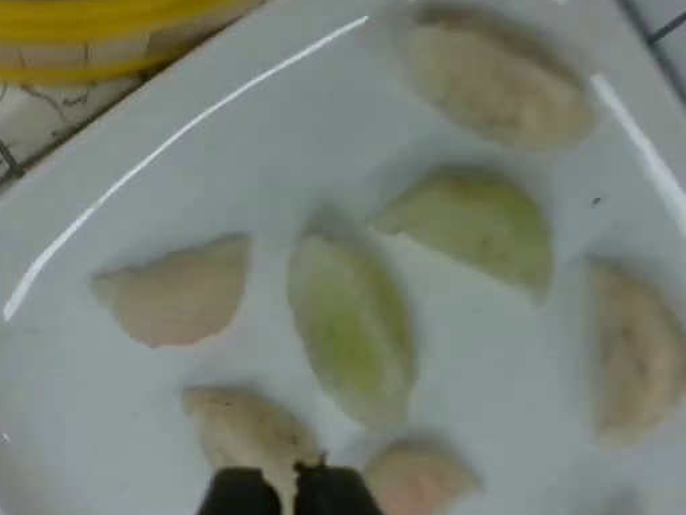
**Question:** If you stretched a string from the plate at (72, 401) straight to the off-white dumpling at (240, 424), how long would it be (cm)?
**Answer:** 5.1cm

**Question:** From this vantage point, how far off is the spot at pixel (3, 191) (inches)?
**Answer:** 13.3in

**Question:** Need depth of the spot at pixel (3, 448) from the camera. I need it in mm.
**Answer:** 342mm

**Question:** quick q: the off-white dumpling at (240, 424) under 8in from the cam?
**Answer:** nope

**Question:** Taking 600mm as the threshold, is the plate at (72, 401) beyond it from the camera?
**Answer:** nope

